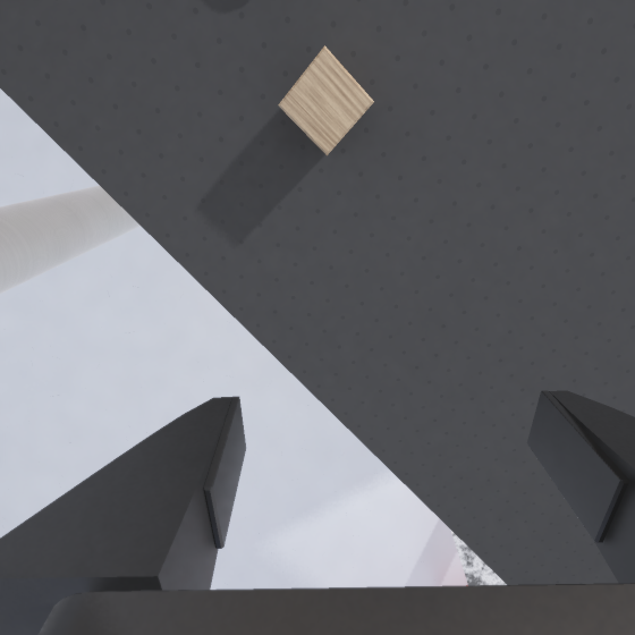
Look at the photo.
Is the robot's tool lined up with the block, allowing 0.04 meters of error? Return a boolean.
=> False
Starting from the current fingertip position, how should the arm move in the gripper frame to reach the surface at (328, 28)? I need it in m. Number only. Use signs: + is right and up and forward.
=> [-0.014, 0.101, 0.092]
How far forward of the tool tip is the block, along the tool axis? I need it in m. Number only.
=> 0.069
